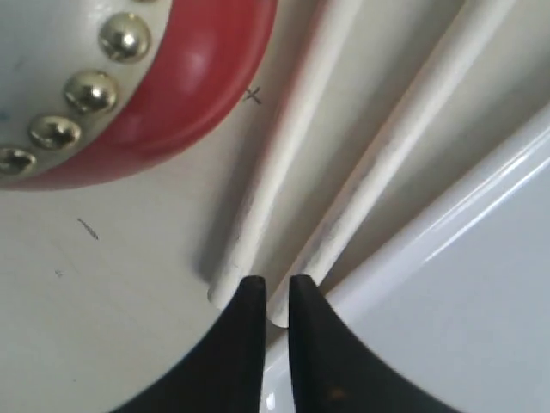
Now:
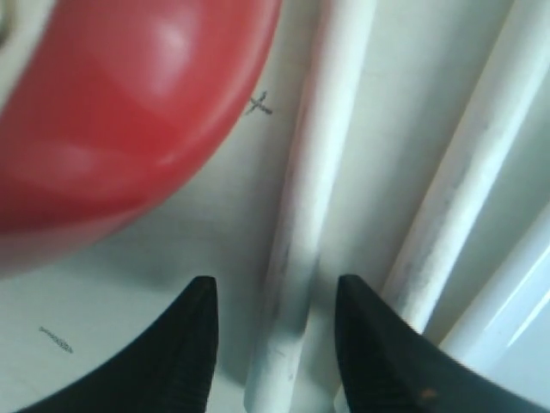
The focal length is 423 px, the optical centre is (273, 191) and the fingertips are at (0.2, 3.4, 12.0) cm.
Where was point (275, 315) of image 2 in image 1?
[237, 240]
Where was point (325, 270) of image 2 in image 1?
[276, 216]
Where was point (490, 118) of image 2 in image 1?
[391, 137]
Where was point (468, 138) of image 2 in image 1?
[377, 148]
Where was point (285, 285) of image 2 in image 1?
[247, 223]
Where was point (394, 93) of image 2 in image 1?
[344, 108]
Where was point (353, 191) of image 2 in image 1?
[303, 169]
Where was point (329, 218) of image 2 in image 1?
[284, 184]
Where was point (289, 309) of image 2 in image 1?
[247, 240]
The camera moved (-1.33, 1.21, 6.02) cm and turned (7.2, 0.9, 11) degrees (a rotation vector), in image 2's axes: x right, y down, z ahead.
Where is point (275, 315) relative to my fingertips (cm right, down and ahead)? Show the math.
Same point in image 1: (237, 240)
Lens distortion: small
With the camera's turn undone = (237, 240) rotated by (-7.2, -0.9, -11) degrees = (245, 302)
Disparity in x = 245 - 275 = -30 px
Pixels from centre = 245 - 273 = -28 px
Depth = (focal length * move right - pixels from centre * move ahead) / disparity = (423 * (-1.33) - (-28) * 6.02) / (-30) = (-562.59 - (-168.56)) / (-30) = -394.03 / (-30) = 13.1 cm
Right of the camera = (x - centre x) * depth / focal length = (275 - 273) * 13.1 / 423 = 0.1 cm
Down from the camera = (y - centre y) * depth / focal length = (315 - 191) * 13.1 / 423 = 3.8 cm
Offset = (right, down, depth) - fingertips = (0.1, 3.8, 13.1) - (0.2, 3.4, 12.0) = (-0.1, 0.4, 1.1) cm
Between the fingers? maybe
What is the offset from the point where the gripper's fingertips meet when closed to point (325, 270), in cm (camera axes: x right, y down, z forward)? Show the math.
Same point in image 1: (276, 216)
Lens distortion: small
With the camera's turn undone = (276, 216) rotated by (-7.2, -0.9, -11) degrees = (279, 269)
Disparity in x = 279 - 325 = -46 px
Pixels from centre = 279 - 273 = 6 px
Depth = (focal length * move right - pixels from centre * move ahead) / disparity = (423 * (-1.33) - 6 * 6.02) / (-46) = (-562.59 - 36.12) / (-46) = -598.71 / (-46) = 13.0 cm
Right of the camera = (x - centre x) * depth / focal length = (325 - 273) * 13.0 / 423 = 1.6 cm
Down from the camera = (y - centre y) * depth / focal length = (270 - 191) * 13.0 / 423 = 2.4 cm
Offset = (right, down, depth) - fingertips = (1.6, 2.4, 13.0) - (0.2, 3.4, 12.0) = (1.4, -1.0, 1.0) cm
Between the fingers? maybe
